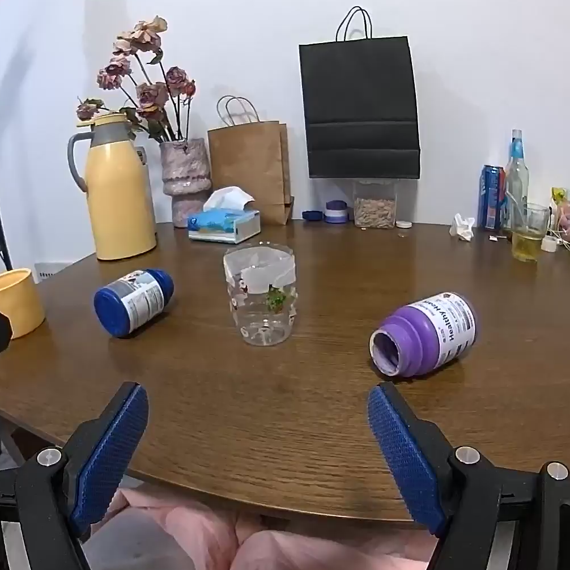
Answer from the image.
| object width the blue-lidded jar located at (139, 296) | 6.1 cm. |
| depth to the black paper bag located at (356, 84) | 62.7 cm. |
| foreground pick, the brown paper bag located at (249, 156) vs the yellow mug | The yellow mug. |
